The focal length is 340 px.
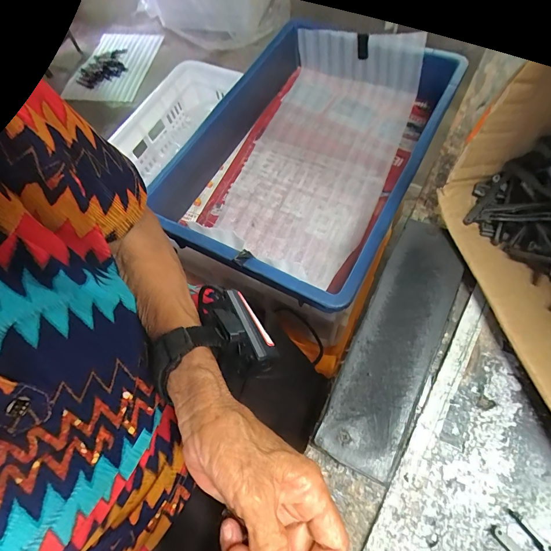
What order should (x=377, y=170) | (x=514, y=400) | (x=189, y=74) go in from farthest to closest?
(x=189, y=74)
(x=377, y=170)
(x=514, y=400)

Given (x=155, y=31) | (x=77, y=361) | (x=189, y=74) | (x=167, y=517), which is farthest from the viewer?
(x=155, y=31)

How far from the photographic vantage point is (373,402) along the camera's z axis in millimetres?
249

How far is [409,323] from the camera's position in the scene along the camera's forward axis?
0.882 feet

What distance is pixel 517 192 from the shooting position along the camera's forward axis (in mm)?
271

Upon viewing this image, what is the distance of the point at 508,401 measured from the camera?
251mm

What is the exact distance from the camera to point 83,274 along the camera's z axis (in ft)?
0.702

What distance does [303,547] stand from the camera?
7.97 inches

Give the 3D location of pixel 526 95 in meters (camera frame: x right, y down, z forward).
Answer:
(0.171, -0.122, 0.230)

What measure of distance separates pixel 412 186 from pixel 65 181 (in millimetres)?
933

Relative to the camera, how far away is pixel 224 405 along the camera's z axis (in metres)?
0.206

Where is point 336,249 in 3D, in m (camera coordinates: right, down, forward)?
(0.077, -0.033, 0.427)

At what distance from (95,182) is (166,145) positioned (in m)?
0.470

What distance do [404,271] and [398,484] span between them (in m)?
0.159

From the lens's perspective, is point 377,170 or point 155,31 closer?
point 377,170

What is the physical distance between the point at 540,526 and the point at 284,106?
56.3cm

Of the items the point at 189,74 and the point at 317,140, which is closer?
the point at 317,140

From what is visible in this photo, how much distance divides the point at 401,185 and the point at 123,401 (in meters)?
0.336

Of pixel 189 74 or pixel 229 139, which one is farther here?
pixel 189 74

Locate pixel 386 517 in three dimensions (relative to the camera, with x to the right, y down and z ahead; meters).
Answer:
(0.075, 0.162, 0.226)

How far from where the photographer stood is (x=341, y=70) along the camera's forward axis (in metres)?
0.512

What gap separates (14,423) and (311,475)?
17.2 cm

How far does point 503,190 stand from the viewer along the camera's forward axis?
288 mm
